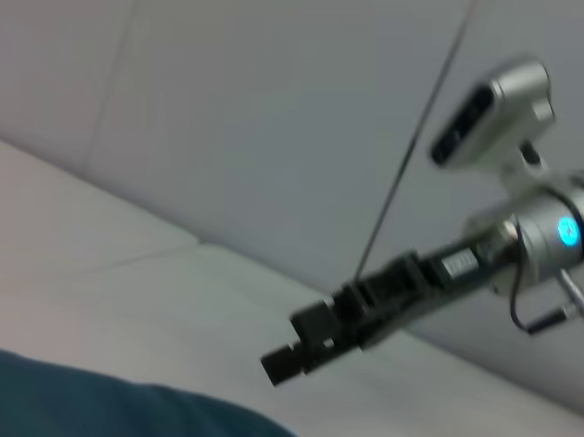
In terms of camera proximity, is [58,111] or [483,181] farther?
[58,111]

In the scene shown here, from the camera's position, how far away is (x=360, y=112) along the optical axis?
778 millimetres

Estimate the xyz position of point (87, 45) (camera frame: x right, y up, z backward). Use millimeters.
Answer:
(-245, 209, -874)

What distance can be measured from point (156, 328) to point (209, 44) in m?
0.39

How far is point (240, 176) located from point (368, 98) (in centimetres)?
17.2

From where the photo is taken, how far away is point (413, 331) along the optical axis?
76.9 cm

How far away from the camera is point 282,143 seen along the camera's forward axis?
808 millimetres

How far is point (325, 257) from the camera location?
805mm

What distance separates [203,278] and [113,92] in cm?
29.6

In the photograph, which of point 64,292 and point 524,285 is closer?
point 524,285

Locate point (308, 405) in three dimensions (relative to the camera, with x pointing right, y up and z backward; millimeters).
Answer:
(12, -137, -524)

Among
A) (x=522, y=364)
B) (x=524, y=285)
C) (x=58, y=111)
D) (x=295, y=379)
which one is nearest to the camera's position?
(x=524, y=285)

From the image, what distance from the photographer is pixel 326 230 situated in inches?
31.56

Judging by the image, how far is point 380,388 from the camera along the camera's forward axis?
1.974ft

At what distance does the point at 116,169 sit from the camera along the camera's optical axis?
876 mm

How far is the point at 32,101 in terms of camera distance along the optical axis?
0.91m

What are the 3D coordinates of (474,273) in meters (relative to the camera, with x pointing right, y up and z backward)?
(0.112, -0.034, -0.439)

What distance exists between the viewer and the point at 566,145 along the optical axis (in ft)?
2.35

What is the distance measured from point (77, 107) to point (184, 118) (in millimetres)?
146

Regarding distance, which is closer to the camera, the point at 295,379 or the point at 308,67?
the point at 295,379

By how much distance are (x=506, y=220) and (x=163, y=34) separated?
1.720 ft

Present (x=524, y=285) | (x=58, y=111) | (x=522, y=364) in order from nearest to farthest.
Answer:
(x=524, y=285) < (x=522, y=364) < (x=58, y=111)

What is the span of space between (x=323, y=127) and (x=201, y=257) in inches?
7.70
